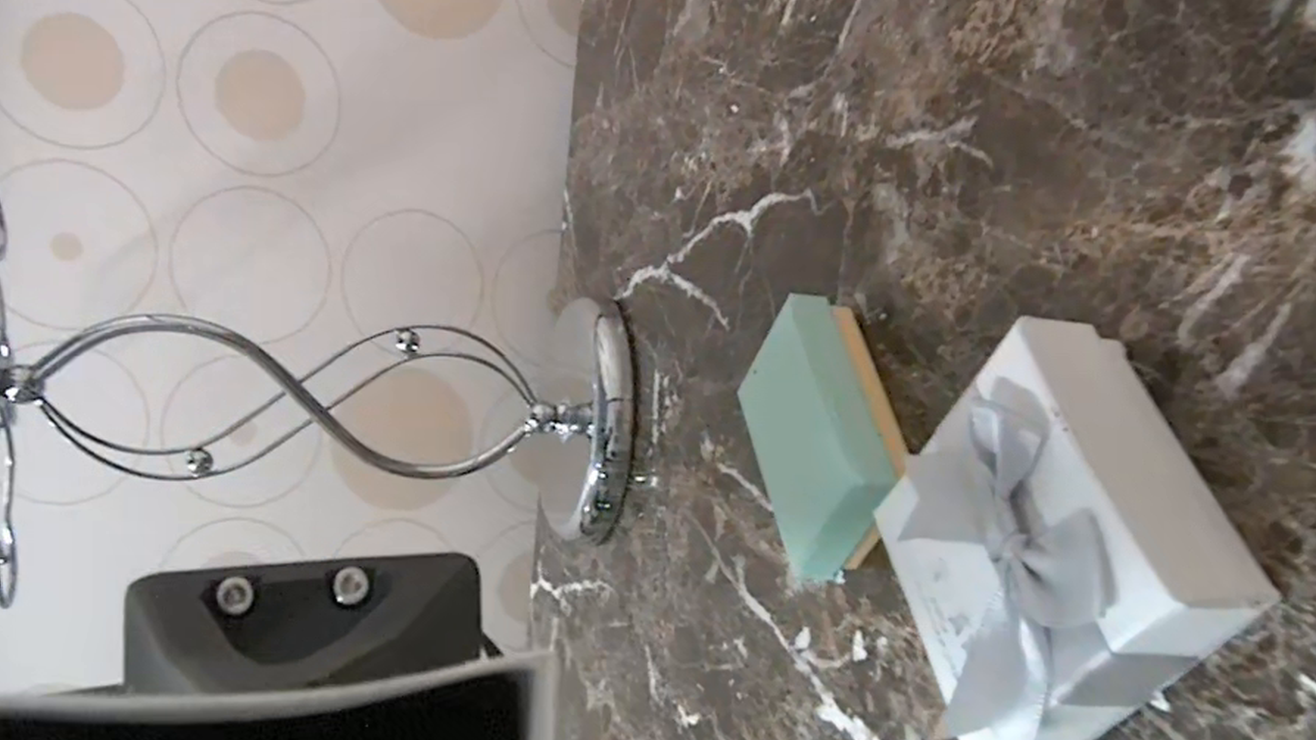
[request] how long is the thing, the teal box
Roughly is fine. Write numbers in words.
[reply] Three inches
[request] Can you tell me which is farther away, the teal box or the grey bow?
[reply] The teal box
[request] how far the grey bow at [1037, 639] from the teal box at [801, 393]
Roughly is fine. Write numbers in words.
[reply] Six inches
